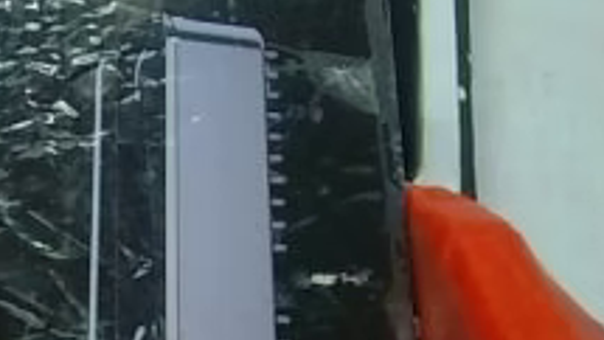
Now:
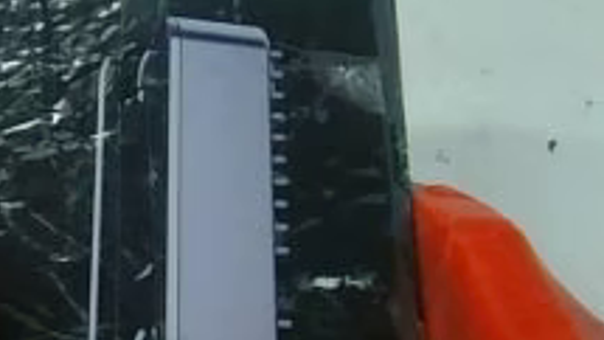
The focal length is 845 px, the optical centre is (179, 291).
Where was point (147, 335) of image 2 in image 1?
moved
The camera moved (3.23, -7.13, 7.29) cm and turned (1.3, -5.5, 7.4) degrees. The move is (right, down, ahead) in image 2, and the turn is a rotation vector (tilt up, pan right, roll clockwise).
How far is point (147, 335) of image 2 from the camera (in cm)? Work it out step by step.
Match in image 1: it moved, so can't triangulate
Depth by eye ≈ 10.3 cm
